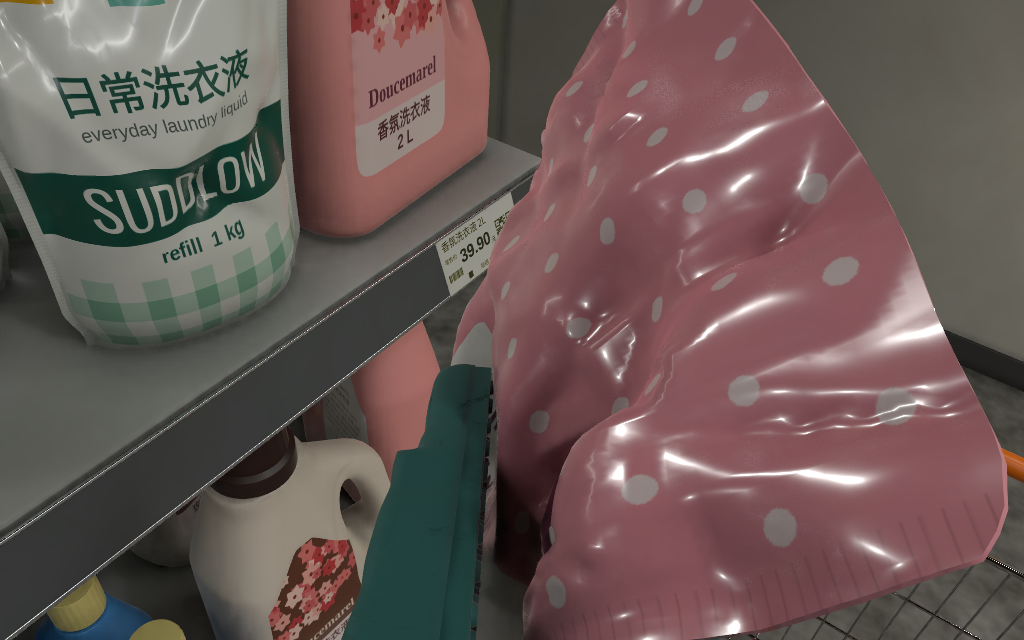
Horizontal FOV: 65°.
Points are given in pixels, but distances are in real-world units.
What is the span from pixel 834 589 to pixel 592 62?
0.384 feet

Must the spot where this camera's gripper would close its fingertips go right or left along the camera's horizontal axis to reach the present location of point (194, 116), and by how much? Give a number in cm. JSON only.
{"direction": "left", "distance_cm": 15.5}

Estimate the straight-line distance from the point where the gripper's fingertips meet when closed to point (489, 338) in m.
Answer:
0.017

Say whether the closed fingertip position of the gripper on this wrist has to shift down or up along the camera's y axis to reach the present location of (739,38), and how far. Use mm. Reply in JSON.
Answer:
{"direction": "up", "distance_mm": 59}

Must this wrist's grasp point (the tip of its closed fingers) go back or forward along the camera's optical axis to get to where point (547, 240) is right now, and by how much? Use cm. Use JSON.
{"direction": "back", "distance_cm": 2.9}

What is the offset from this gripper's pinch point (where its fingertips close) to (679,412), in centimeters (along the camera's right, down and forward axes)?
(1.6, -0.7, -7.5)

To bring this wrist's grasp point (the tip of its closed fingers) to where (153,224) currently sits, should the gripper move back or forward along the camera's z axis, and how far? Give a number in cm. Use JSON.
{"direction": "forward", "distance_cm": 23.3}

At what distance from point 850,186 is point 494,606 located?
84 millimetres

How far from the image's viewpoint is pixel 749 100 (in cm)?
10.9

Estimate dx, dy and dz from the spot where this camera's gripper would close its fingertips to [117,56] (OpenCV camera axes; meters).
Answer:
(-0.179, -0.136, 0.192)

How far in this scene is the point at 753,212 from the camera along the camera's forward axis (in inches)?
4.07

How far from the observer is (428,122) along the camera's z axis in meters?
0.556

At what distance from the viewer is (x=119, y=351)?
458mm

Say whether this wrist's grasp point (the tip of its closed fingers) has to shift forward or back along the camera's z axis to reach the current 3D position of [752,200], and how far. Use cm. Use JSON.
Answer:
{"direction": "back", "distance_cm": 6.4}

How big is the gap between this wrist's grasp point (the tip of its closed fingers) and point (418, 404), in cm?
61.4

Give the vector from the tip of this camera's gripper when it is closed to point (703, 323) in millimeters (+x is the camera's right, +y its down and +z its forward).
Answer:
(20, -17, -73)

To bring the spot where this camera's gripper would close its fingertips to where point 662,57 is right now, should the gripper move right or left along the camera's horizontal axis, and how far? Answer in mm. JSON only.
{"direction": "right", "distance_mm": 22}

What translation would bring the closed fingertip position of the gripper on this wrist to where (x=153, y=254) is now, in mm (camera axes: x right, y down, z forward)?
(-186, -51, 245)

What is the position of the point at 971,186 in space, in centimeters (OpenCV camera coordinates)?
(137.0, -39.8, 239.6)
